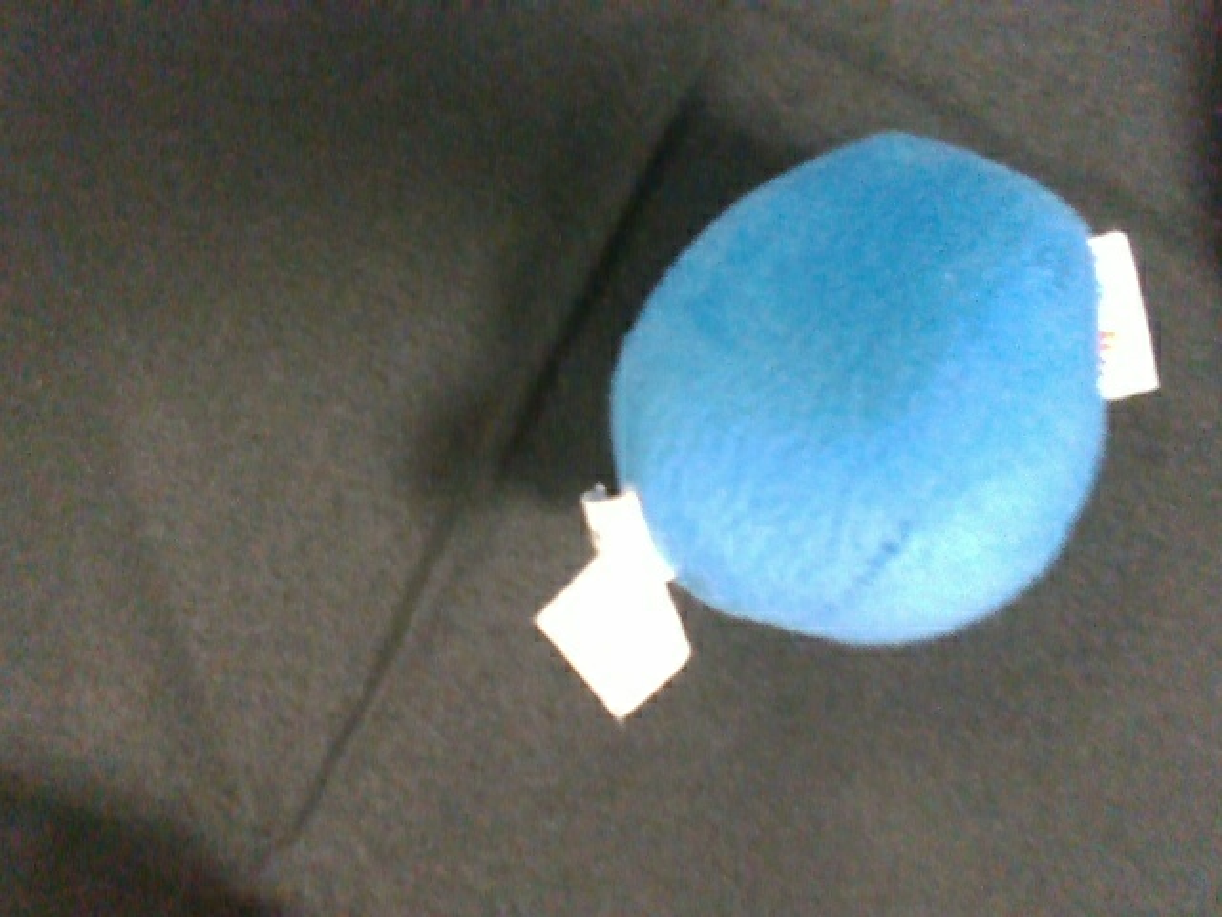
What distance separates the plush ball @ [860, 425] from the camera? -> Roughly 137mm
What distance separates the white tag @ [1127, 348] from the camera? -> Roughly 178mm
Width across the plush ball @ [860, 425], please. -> Roughly 62mm
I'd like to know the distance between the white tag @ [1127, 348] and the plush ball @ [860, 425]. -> Roughly 66mm
